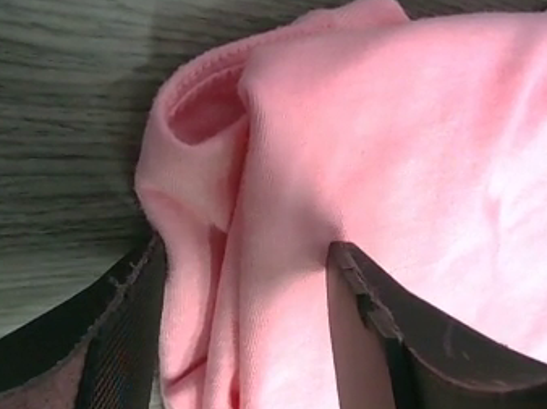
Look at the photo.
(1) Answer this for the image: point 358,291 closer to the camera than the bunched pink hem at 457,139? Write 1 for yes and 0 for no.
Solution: 1
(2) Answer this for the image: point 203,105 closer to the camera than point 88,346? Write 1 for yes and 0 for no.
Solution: 0
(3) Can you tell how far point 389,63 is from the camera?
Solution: 13.8 cm.
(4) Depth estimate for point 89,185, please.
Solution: 13.3 cm.
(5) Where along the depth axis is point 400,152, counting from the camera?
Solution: 15.1 cm.
